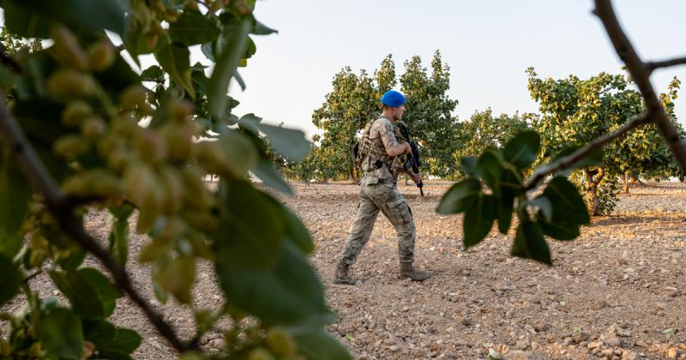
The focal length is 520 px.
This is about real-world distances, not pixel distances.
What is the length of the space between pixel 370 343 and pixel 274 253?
3.65 metres

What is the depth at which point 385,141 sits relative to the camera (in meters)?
5.15

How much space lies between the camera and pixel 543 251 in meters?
0.61

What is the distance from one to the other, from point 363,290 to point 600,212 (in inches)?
259

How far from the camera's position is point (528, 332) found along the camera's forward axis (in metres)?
3.97

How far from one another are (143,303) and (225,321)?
11.9ft

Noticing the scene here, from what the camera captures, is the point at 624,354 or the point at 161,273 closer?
the point at 161,273

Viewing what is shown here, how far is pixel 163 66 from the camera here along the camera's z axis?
0.63 meters

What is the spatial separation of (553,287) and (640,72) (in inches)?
195

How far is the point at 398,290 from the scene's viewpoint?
16.5 ft

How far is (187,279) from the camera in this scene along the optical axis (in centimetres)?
30

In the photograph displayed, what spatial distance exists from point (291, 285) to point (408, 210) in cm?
492

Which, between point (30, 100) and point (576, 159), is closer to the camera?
point (30, 100)

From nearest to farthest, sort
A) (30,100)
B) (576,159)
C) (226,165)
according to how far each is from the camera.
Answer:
(226,165) → (30,100) → (576,159)

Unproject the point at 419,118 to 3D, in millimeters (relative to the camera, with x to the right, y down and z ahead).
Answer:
(2442, -1951, 16516)

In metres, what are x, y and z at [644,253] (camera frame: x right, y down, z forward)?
(3.69, 0.90, 6.36)

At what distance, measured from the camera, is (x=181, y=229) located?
0.28 m

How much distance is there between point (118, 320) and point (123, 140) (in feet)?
13.7

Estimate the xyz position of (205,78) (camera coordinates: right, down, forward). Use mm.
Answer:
(-257, -190, 970)

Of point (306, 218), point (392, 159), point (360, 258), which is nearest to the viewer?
point (392, 159)

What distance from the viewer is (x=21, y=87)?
441 mm

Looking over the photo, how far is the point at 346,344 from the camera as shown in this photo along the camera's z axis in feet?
12.0

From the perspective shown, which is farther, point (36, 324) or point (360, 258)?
point (360, 258)
